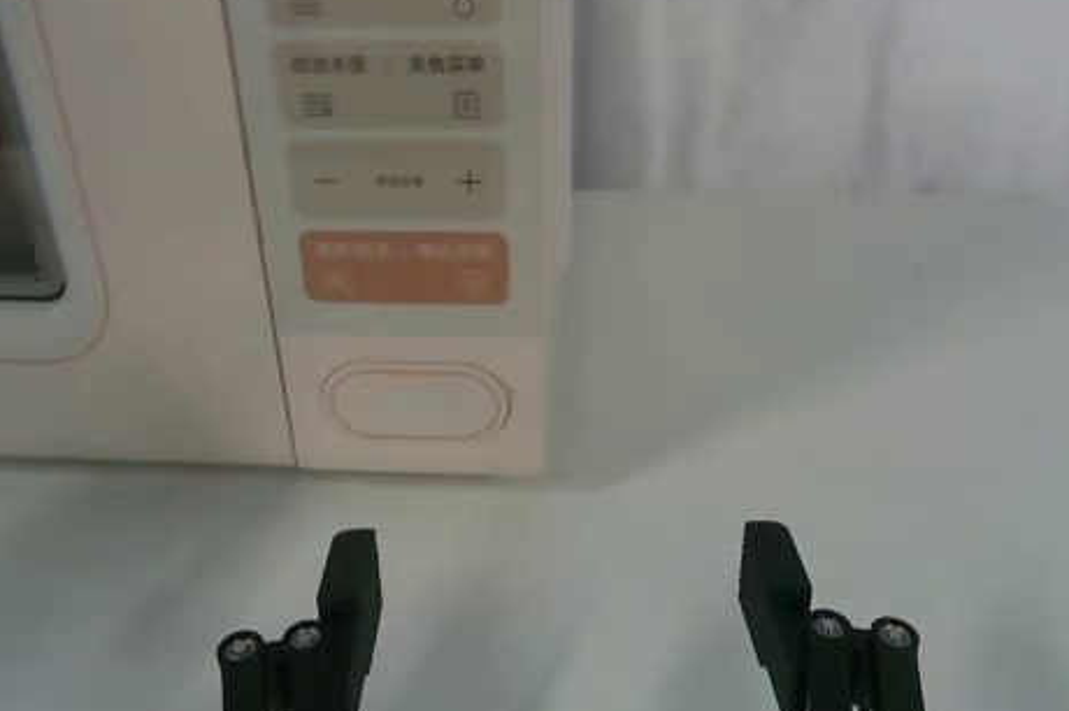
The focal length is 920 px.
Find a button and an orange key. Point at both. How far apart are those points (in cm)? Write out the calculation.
Button: pixel (414, 403), depth ~ 27.7 cm
Orange key: pixel (405, 266), depth ~ 25.5 cm
Difference in the image plane ~ 4.2 cm
Depth difference = 27.7 - 25.5 = 2.2 cm
Straight-line distance = sqrt(difference in the image plane**2 + depth difference**2) = sqrt(4.2**2 + 2.2**2) = 4.7 cm
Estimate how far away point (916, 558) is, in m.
0.276
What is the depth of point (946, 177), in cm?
58.5
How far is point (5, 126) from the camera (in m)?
0.251
